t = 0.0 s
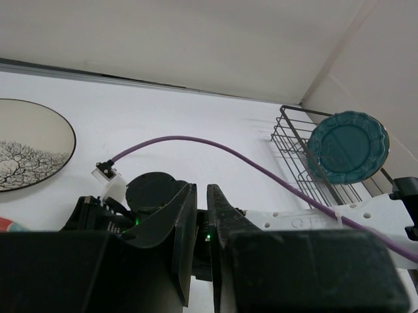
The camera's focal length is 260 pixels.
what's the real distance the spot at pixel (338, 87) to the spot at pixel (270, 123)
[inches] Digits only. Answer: 12.6
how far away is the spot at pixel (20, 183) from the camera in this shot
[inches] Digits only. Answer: 15.3
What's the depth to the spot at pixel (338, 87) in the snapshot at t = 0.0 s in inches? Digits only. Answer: 36.3
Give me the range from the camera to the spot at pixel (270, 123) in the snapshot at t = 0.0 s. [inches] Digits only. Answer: 32.7
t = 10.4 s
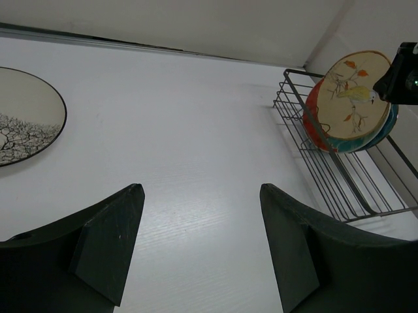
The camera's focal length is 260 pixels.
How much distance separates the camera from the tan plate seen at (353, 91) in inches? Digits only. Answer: 22.8
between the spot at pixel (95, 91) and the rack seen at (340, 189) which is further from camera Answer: rack seen at (340, 189)
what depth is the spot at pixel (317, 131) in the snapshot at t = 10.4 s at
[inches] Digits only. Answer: 23.8
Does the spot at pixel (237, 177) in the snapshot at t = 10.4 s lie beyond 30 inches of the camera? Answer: no
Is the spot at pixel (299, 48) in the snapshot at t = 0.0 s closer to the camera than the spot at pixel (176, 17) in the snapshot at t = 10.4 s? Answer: no
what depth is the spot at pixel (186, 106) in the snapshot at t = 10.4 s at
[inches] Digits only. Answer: 23.4
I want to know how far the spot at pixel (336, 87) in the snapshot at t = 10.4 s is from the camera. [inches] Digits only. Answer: 24.1
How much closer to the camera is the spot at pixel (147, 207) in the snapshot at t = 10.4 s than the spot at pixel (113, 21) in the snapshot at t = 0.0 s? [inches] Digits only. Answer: 6.4
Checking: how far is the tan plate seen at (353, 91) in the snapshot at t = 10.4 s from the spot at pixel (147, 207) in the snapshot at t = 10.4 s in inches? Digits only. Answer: 20.2
